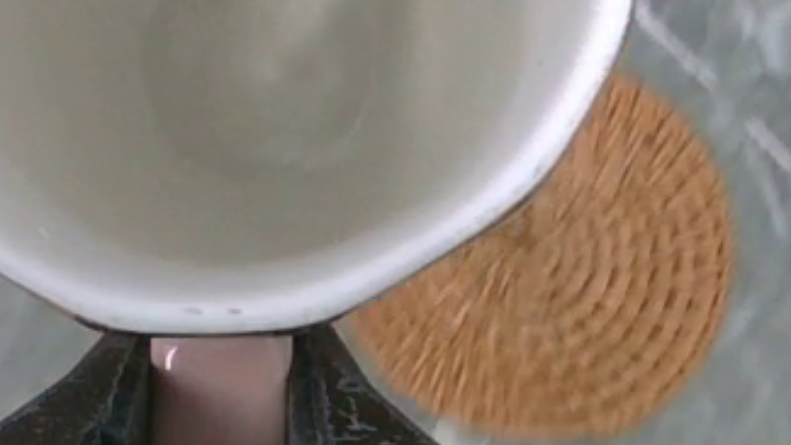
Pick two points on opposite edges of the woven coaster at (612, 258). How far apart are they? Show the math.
Real size ~ 9.1 cm
Opposite edges: (444, 416), (717, 167)
Size in the image = sqrt((717 - 444)**2 + (416 - 167)**2) = 369 px
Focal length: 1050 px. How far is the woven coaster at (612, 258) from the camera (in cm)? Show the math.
Depth = focal length * real size / size in the image = 1050 * 9.1 / 369 = 25.9 cm
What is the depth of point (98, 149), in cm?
13.9
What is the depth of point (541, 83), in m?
0.102
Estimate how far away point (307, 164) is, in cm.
15.2
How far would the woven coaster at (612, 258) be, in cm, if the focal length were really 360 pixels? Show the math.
Depth = focal length * real size / size in the image = 360 * 9.1 / 369 = 8.9 cm
